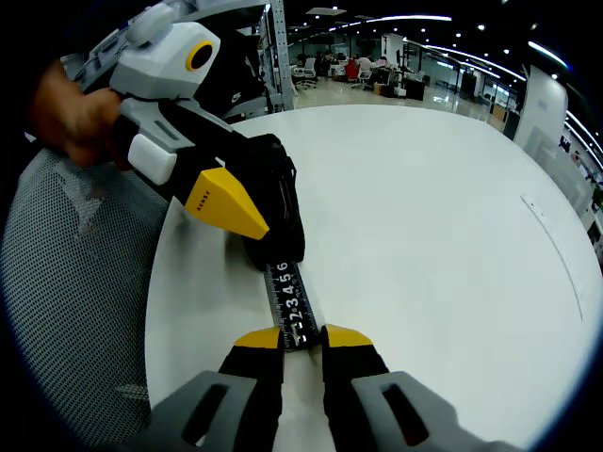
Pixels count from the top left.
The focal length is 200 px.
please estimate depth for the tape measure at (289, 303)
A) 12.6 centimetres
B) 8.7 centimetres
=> A) 12.6 centimetres
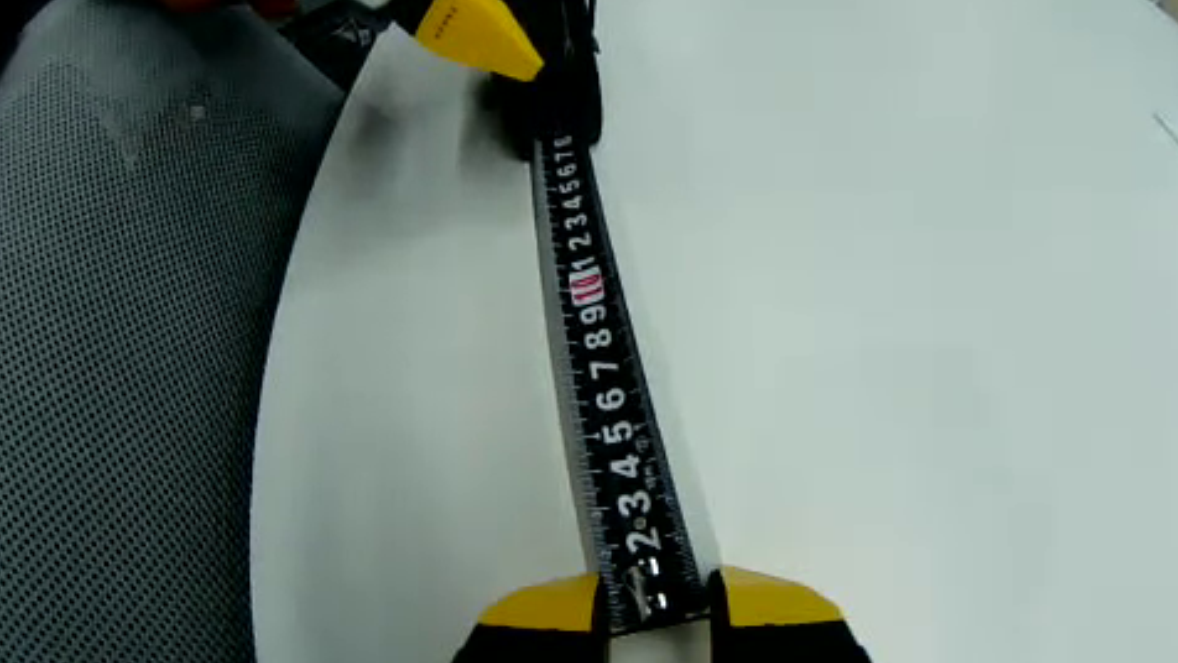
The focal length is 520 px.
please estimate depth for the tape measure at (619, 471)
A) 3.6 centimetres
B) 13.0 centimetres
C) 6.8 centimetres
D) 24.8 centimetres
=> B) 13.0 centimetres
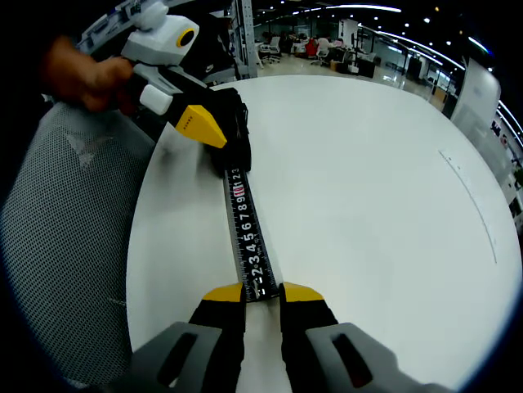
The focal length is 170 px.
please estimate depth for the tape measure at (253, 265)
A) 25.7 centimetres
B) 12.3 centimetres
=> B) 12.3 centimetres
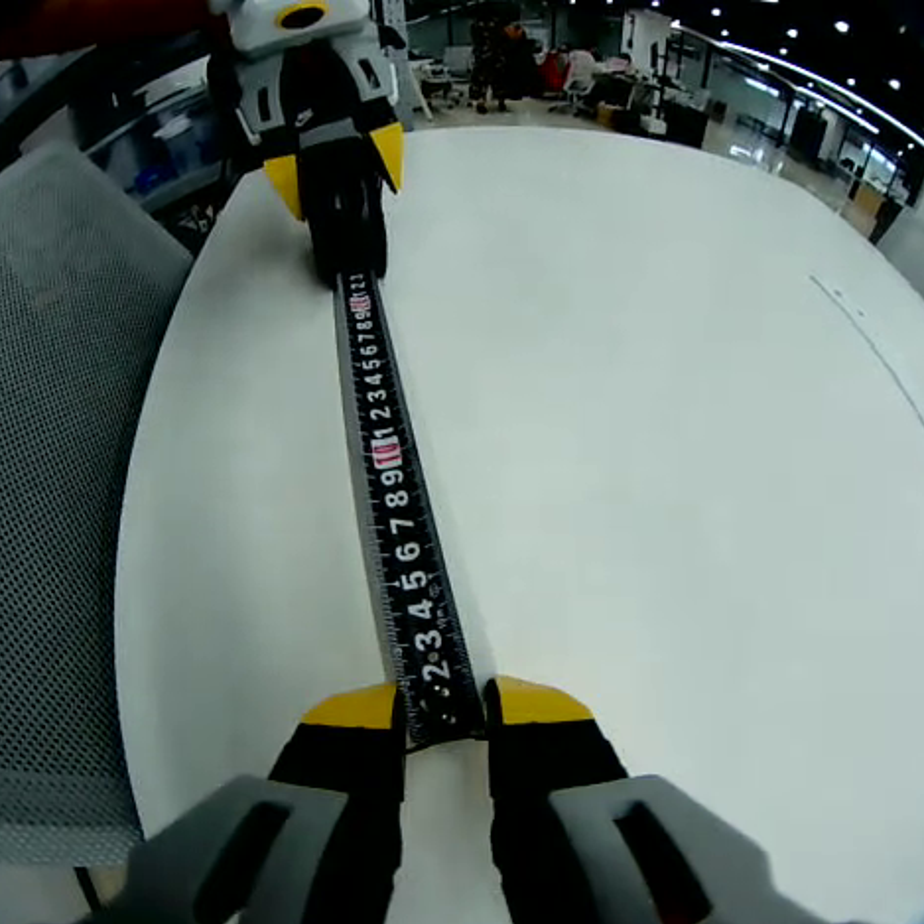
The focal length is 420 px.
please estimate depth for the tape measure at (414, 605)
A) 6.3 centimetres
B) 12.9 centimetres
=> B) 12.9 centimetres
